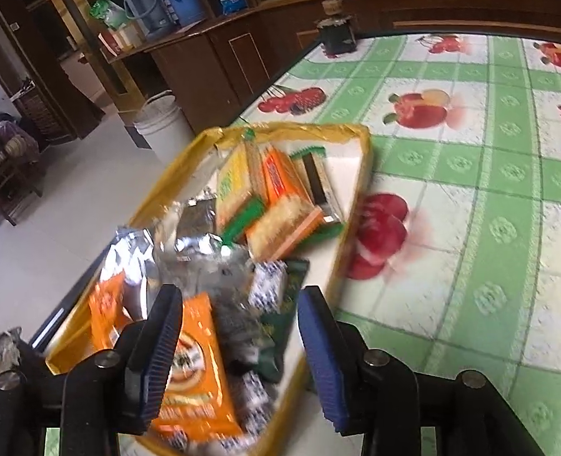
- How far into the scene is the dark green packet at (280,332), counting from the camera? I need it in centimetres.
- 22.0 cm
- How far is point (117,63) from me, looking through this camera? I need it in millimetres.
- 1747 mm
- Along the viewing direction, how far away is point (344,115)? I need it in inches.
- 15.1 in
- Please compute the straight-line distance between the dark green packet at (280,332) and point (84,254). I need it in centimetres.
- 185.4 cm
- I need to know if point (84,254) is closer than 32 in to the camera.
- no
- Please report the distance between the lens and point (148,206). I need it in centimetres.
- 30.7 cm
